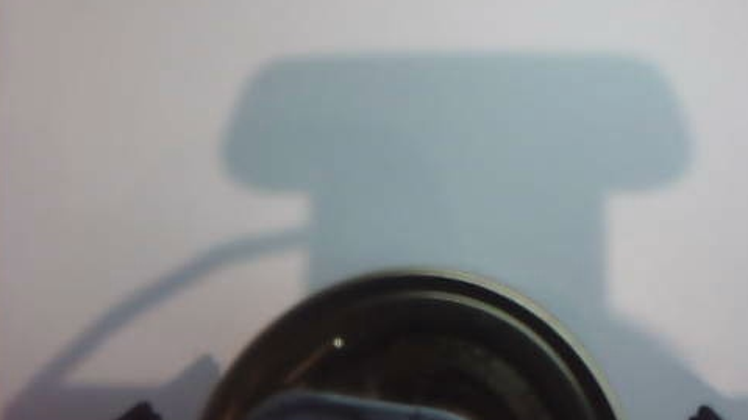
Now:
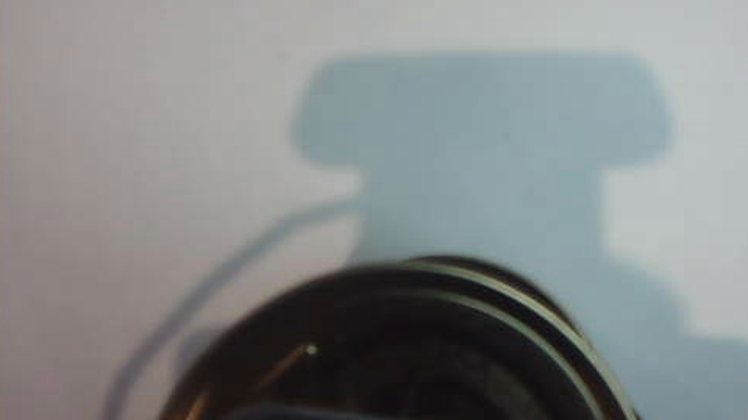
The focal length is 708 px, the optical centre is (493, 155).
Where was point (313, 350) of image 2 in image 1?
on the gripper
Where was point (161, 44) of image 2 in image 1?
out of view
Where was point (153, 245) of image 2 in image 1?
out of view
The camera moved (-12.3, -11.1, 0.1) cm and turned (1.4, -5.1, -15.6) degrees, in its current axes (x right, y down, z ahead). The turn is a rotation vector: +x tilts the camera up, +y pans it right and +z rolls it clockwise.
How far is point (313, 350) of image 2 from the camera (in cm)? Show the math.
In image 1: it moves with the camera, so can't triangulate
Depth by eye ≈ 9.6 cm
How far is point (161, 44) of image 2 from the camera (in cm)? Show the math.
In image 1: out of view, so can't triangulate
Depth by eye ≈ 17.6 cm
